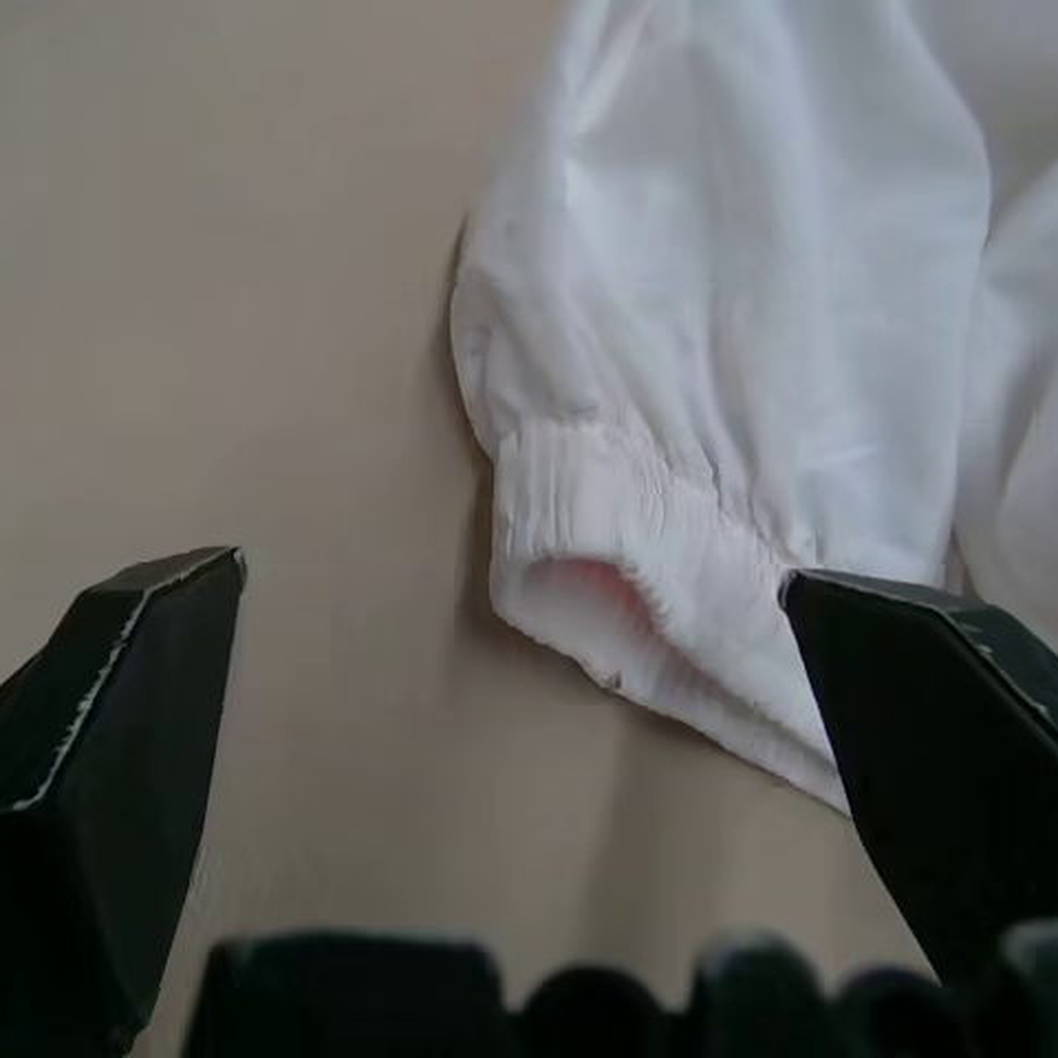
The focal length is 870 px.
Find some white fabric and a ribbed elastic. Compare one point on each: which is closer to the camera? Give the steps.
White fabric: pixel (816, 296), depth: about 14.9 cm
Ribbed elastic: pixel (620, 563), depth: about 12.4 cm
Depths: 12.4 < 14.9
Closer to the camera: ribbed elastic
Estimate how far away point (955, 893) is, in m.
0.070
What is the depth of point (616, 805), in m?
0.128
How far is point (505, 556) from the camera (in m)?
0.119
